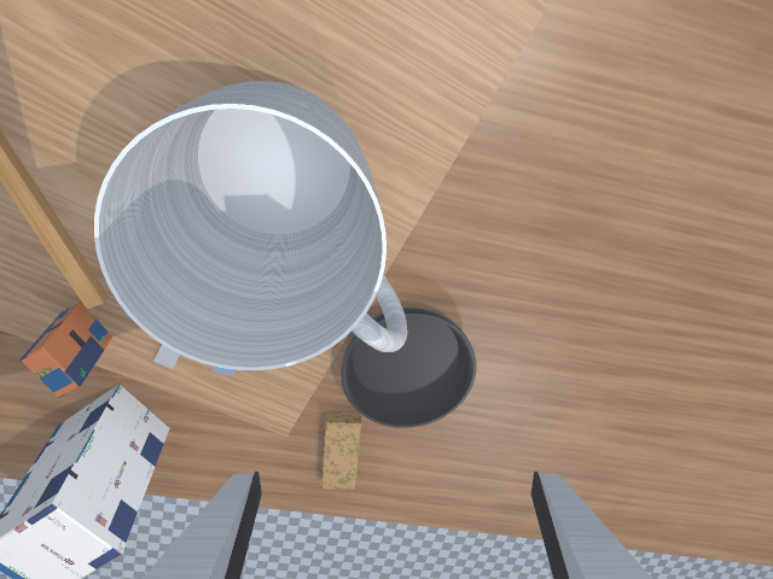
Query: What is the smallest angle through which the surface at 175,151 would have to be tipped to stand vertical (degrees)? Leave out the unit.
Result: 6
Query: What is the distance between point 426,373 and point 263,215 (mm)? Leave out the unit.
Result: 144
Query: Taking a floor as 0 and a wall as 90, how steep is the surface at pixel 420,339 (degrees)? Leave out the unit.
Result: 0
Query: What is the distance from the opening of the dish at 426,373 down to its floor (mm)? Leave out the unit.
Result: 18
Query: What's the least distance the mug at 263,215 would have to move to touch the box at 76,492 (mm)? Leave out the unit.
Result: 124
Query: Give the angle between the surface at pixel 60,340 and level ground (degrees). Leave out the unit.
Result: 90
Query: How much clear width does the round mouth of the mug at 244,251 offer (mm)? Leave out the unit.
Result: 96
